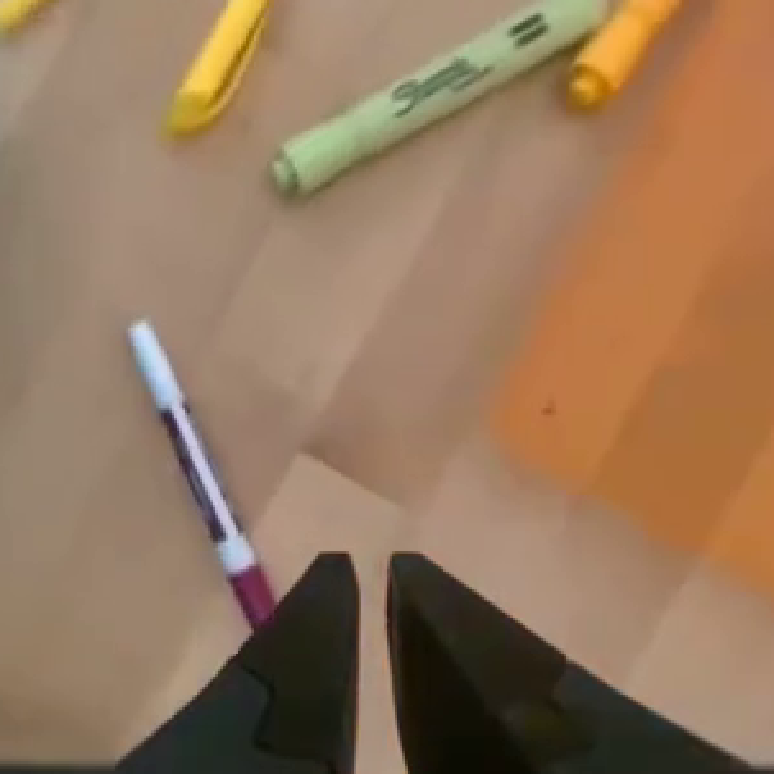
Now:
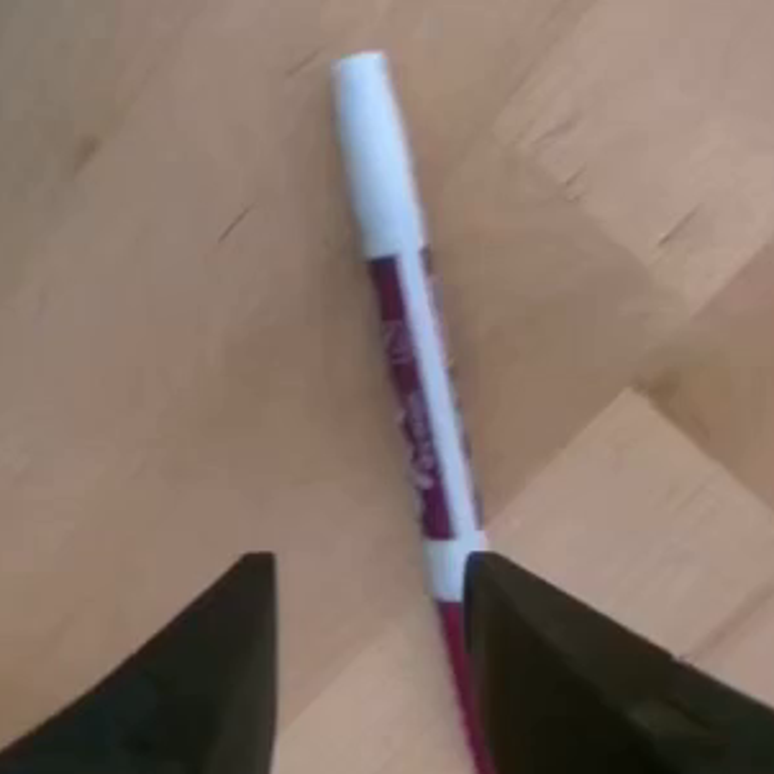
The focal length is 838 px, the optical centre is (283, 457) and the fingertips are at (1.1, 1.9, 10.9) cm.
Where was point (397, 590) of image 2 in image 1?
[210, 576]
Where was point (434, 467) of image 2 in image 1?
[210, 507]
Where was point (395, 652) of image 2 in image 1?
[221, 614]
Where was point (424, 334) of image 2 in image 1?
[191, 443]
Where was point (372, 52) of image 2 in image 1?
[143, 322]
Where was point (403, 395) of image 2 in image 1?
[188, 475]
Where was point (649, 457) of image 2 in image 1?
[320, 484]
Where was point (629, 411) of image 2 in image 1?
[304, 463]
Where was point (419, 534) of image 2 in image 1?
[211, 543]
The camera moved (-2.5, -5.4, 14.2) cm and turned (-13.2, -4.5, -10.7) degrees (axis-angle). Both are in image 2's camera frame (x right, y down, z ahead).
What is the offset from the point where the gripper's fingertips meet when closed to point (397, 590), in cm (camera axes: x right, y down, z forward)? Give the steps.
Match in image 1: (210, 576)
Lens distortion: small
Without the rotation = (210, 576) rotated by (13.2, 4.5, 10.7) degrees = (273, 374)
Parallax in y = 374 - 590 = -216 px
Pixels from centre = 374 - 457 = -83 px
Depth = (focal length * move down - pixels from centre * move ahead) / parallax = (838 * (-5.4) - (-83) * 14.2) / (-216) = (-4525.2 - (-1178.6)) / (-216) = -3346.6 / (-216) = 15.5 cm
Right of the camera = (x - centre x) * depth / focal length = (397 - 283) * 15.5 / 838 = 2.1 cm
Down from the camera = (y - centre y) * depth / focal length = (590 - 457) * 15.5 / 838 = 2.5 cm
Offset = (right, down, depth) - fingertips = (2.1, 2.5, 15.5) - (1.1, 1.9, 10.9) = (1.0, 0.6, 4.6) cm
Is that point where the fingertips would close? no
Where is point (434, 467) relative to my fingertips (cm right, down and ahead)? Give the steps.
Match in image 1: (210, 507)
Lens distortion: small
Without the rotation = (210, 507) rotated by (13.2, 4.5, 10.7) degrees = (285, 305)
Parallax in y = 305 - 467 = -162 px
Pixels from centre = 305 - 457 = -152 px
Depth = (focal length * move down - pixels from centre * move ahead) / parallax = (838 * (-5.4) - (-152) * 14.2) / (-162) = (-4525.2 - (-2158.4)) / (-162) = -2366.8 / (-162) = 14.6 cm
Right of the camera = (x - centre x) * depth / focal length = (434 - 283) * 14.6 / 838 = 2.6 cm
Down from the camera = (y - centre y) * depth / focal length = (467 - 457) * 14.6 / 838 = 0.2 cm
Offset = (right, down, depth) - fingertips = (2.6, 0.2, 14.6) - (1.1, 1.9, 10.9) = (1.5, -1.7, 3.7) cm
Is that point where the fingertips would close? no
